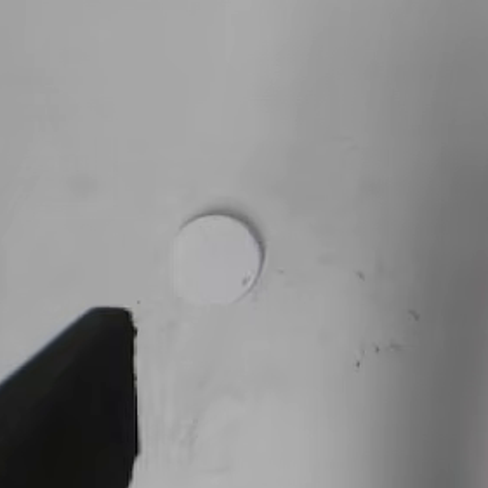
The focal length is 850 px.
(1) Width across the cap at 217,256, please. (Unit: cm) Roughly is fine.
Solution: 4
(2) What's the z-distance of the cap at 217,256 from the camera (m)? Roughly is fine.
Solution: 0.37
